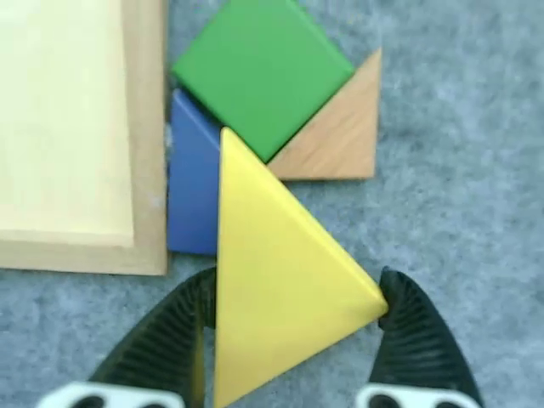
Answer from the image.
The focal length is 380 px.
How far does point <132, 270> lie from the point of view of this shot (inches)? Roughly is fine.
~5 inches
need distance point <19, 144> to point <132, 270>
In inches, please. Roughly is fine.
~2 inches
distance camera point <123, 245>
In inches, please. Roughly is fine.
~5 inches
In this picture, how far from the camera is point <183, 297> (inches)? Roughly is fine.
~4 inches
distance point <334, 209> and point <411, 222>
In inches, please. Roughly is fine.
~1 inch
